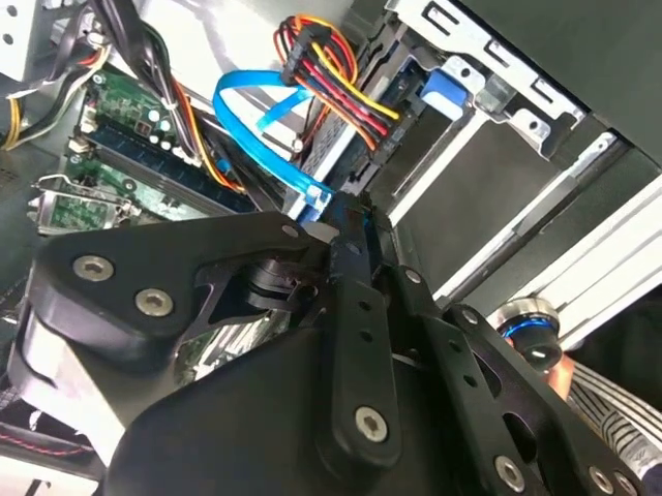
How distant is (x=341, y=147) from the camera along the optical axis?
0.585ft

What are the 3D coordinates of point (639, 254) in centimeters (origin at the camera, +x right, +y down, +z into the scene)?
(30.0, 0.8, 39.1)

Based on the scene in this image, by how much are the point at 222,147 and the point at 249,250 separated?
0.187m

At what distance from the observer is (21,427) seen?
0.975ft

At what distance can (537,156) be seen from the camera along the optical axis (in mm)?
194

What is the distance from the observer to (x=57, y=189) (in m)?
0.313

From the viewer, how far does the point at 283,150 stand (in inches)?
12.89

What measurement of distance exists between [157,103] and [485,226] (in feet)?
0.789

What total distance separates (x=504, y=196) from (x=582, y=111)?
0.209 feet

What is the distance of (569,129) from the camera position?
0.151 meters

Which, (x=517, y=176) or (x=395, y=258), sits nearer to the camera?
(x=395, y=258)

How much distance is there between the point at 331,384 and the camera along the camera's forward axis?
6.7 cm

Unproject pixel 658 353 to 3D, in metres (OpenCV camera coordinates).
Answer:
(0.508, 0.167, 0.626)

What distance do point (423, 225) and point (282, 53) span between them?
163 mm

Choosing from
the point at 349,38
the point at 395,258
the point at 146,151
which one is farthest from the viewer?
the point at 146,151

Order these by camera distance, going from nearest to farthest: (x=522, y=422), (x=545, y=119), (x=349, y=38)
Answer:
(x=522, y=422) → (x=545, y=119) → (x=349, y=38)

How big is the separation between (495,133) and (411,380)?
0.214 m

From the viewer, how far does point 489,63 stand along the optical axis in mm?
136

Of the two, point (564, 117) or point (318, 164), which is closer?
point (564, 117)

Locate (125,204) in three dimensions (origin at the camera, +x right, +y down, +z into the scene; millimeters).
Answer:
(-169, -35, 340)

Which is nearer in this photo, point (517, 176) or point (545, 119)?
point (545, 119)

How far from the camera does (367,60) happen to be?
207 millimetres

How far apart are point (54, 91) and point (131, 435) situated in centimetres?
33.3
